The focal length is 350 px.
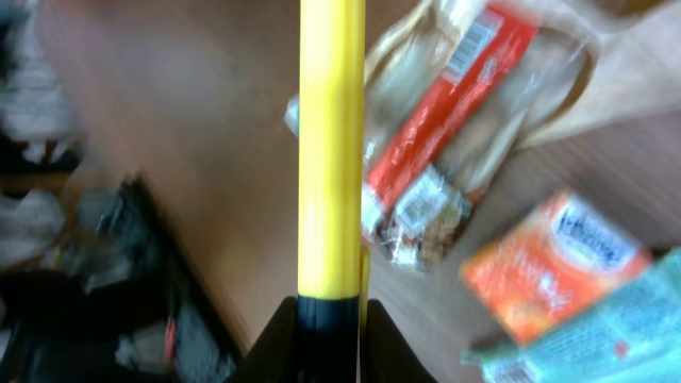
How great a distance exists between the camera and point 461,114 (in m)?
0.19

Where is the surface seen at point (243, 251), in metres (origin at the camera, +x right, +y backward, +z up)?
(-0.093, -0.342, -0.061)

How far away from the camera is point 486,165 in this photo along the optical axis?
0.633 ft

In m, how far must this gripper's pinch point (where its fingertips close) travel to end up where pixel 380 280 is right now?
0.17

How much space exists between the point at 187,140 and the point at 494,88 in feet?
1.04

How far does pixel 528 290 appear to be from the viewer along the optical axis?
7.18 inches

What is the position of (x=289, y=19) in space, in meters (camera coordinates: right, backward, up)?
(-0.040, -0.291, 0.144)

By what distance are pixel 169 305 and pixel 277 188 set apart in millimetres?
182

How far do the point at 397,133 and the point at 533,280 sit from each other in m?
0.11

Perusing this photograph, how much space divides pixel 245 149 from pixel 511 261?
24.6 centimetres

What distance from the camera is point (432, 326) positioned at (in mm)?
241

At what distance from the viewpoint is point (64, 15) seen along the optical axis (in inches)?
20.68

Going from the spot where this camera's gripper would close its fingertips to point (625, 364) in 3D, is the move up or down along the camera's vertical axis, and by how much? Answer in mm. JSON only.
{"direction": "down", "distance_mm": 49}

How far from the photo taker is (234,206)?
1.132 ft

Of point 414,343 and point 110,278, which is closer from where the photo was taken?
point 414,343

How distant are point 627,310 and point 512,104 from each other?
0.11 meters

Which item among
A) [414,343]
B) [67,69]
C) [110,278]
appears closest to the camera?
[414,343]

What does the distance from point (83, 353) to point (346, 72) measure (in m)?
0.35

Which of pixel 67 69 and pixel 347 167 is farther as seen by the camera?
pixel 67 69

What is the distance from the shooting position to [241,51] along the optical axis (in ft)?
1.07

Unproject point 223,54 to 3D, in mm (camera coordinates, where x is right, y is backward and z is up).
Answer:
(-112, -338, 133)

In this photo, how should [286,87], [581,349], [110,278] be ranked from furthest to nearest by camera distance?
[110,278]
[286,87]
[581,349]

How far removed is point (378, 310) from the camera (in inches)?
3.29

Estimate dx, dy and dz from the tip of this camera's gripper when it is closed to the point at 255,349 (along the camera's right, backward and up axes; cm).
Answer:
(-1.5, 2.9, 0.4)

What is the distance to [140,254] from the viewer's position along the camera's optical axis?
37.2 centimetres

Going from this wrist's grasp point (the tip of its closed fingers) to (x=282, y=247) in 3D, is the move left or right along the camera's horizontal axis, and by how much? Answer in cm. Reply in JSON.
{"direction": "left", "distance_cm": 4.9}

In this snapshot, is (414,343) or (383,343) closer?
(383,343)
